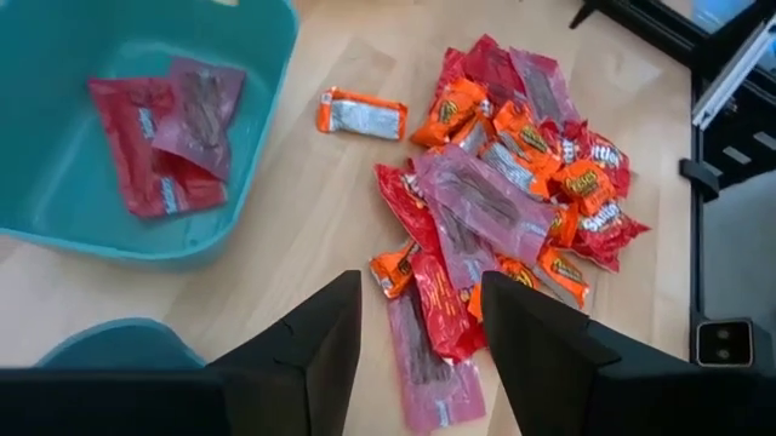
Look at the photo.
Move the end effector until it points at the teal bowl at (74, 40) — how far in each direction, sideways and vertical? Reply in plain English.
Jog 0.217 meters left and 0.080 meters up.
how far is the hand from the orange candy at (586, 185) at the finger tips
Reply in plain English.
0.316 meters.
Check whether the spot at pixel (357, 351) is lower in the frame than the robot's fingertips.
Yes.
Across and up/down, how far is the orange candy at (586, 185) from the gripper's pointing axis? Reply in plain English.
You'd move 0.172 meters right and 0.039 meters down.
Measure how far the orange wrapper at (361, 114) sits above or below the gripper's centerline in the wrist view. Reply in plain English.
Just 0.027 meters up.
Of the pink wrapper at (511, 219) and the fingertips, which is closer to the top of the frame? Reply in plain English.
The pink wrapper at (511, 219) is closer to the top edge than the fingertips.
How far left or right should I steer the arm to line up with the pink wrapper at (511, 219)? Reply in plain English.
Maybe 0.087 meters right.
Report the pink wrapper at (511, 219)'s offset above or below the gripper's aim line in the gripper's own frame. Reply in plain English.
You'd move 0.053 meters down.
